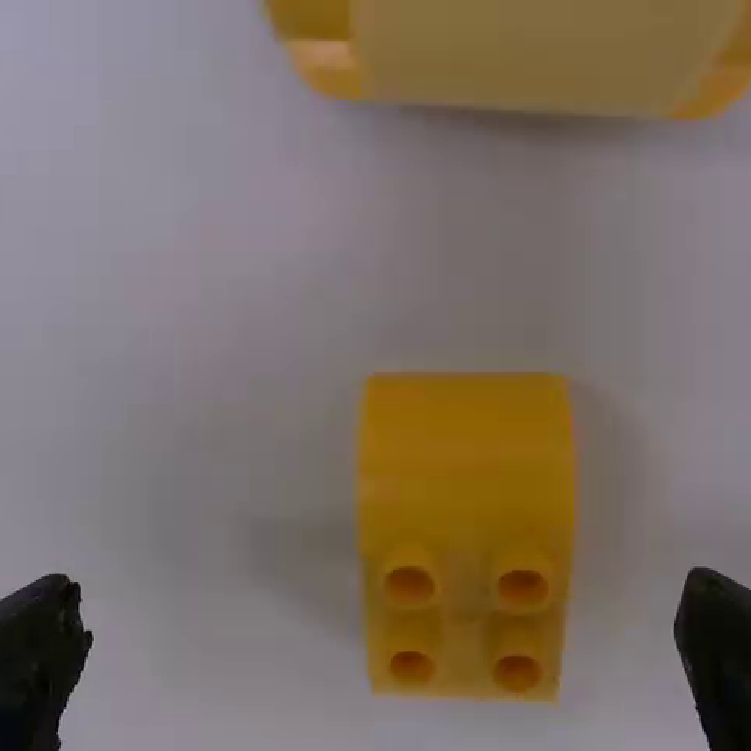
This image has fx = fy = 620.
Query: In this wrist-cam shot, is the yellow curved block on the left or the right side of the fingers?
Result: right
Query: What depth does the camera see the yellow curved block at in mm?
Result: 85
Query: To point directly at the yellow curved block, which way does the arm need to shift in the wrist camera view, upward or downward?
Result: up
